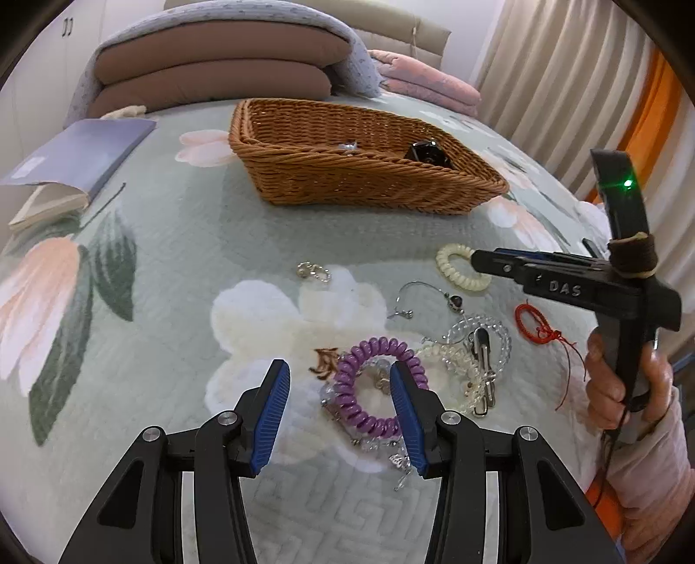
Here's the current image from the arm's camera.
<question>distance camera the point at 365,464
I need it in centimetres.</question>
<answer>It's 11.4 cm away.</answer>
<question>Report the point-to-point distance between the point at 282,466 and the point at 249,224. I need it in centimetres.</question>
<answer>16.9 cm</answer>
<question>Which one is farther, camera-wise: the point at 270,481 or the point at 361,266?</question>
<answer>It would be the point at 361,266.</answer>
<question>Pick the nearer of the point at 168,174 and the point at 282,466.</question>
<answer>the point at 282,466</answer>
<question>From the point at 361,266, how far is the point at 365,464? I need it in centimetres.</question>
<answer>approx 13.1 cm</answer>
<question>In this picture, how far from the camera is the point at 249,224? I need it in centimetres.</question>
<answer>Estimated at 19.6 cm.</answer>
<question>How far are the point at 270,481 and the point at 168,174 from each other? I need it in centimetres.</question>
<answer>Approximately 29.3 cm.</answer>
